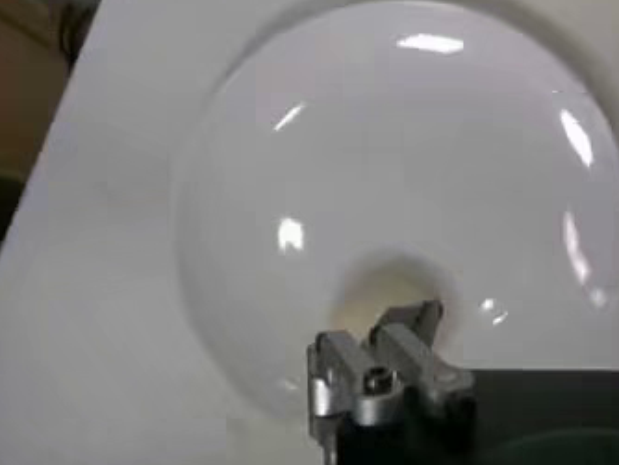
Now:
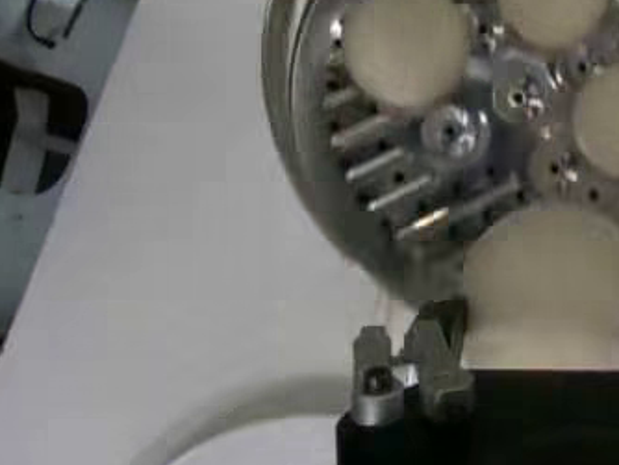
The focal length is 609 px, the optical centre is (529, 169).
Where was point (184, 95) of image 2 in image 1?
out of view
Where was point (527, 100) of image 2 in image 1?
out of view
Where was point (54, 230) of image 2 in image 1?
out of view
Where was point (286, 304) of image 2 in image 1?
out of view
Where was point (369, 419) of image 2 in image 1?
on the gripper
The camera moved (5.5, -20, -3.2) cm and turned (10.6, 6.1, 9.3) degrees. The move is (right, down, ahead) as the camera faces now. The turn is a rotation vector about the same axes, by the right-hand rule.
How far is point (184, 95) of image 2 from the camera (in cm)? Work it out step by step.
In image 1: out of view, so can't triangulate
Depth by eye ≈ 48.7 cm
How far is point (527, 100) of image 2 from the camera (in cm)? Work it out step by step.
In image 1: out of view, so can't triangulate
Depth by eye ≈ 40.4 cm
